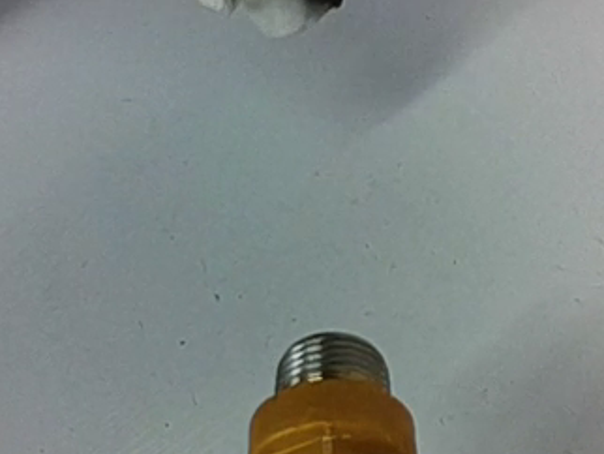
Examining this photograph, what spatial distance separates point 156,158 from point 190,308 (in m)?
0.100

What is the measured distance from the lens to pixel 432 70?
0.364 m

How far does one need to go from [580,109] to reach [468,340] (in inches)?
5.93

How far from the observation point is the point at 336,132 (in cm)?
35.2

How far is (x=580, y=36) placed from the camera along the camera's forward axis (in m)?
0.360

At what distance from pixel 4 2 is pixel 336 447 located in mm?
528

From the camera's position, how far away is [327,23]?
0.399 meters

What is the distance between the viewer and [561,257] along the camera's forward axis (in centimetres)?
29.1

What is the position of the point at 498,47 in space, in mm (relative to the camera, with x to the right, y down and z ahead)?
(116, -108, 365)

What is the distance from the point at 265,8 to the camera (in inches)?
9.47

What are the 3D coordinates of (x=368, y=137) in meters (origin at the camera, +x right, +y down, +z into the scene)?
(0.036, -0.048, 0.347)

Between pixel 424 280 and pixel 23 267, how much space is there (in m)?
0.221

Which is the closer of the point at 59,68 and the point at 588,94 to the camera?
the point at 588,94

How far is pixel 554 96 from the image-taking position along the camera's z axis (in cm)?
33.9

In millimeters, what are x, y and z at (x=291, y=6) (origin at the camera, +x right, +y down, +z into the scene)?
(-4, -84, 239)

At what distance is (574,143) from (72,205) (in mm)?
283

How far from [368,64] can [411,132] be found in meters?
0.058

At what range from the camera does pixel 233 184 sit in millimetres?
347

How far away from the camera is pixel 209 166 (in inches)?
14.03

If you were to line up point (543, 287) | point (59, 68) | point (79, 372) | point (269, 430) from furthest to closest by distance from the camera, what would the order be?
1. point (59, 68)
2. point (79, 372)
3. point (543, 287)
4. point (269, 430)

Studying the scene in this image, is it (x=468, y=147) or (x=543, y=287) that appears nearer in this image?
(x=543, y=287)

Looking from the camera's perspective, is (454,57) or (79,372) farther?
(454,57)

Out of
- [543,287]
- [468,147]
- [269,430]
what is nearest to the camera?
[269,430]
